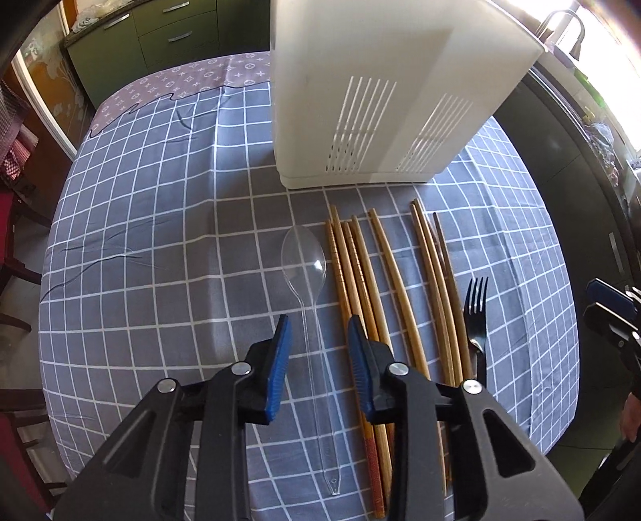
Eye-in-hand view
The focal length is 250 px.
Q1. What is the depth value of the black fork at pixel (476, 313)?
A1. 0.157 m.

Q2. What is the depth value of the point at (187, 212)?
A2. 0.155 m.

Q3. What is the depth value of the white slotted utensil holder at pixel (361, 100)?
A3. 0.098 m.

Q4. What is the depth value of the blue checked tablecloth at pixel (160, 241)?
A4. 0.146 m.

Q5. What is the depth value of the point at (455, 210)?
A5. 0.186 m.

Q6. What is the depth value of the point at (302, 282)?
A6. 0.151 m.

